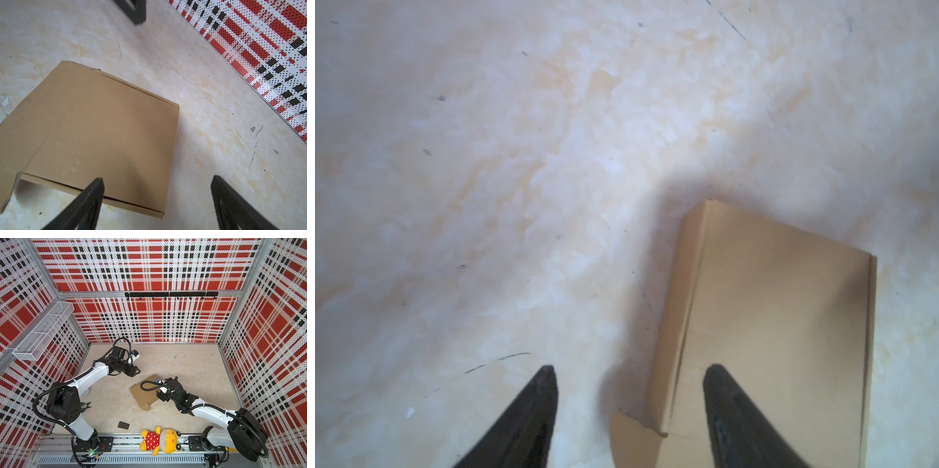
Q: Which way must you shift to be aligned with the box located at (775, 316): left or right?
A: Right.
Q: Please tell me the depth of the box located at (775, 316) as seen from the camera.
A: About 19.2 cm.
